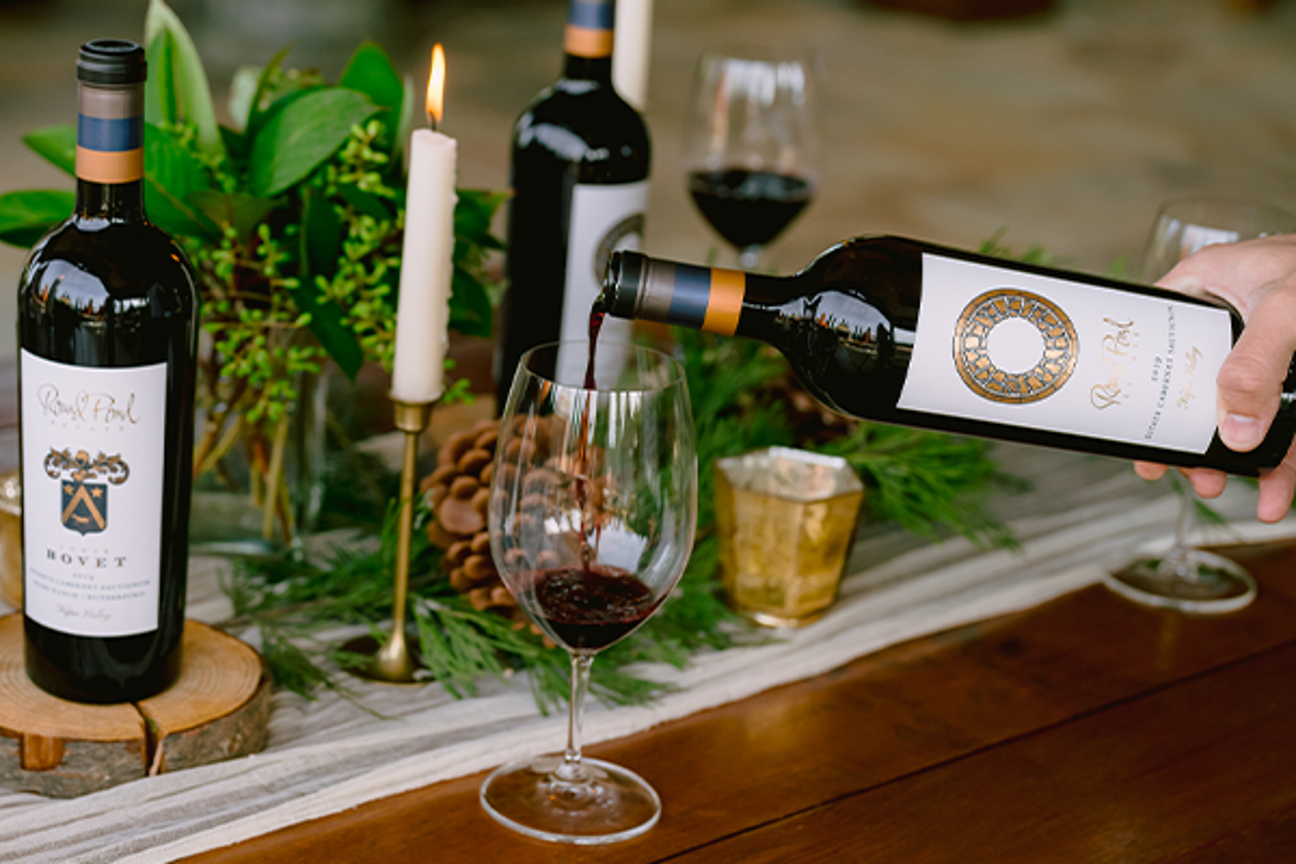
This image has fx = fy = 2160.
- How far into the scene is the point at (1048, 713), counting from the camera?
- About 106.0 cm.
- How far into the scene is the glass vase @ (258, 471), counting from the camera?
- About 114.1 cm.
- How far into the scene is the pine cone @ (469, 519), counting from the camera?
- About 107.3 cm.
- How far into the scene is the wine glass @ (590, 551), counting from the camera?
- About 94.3 cm.
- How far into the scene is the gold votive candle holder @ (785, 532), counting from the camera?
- About 110.6 cm.
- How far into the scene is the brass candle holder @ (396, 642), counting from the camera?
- About 104.4 cm.
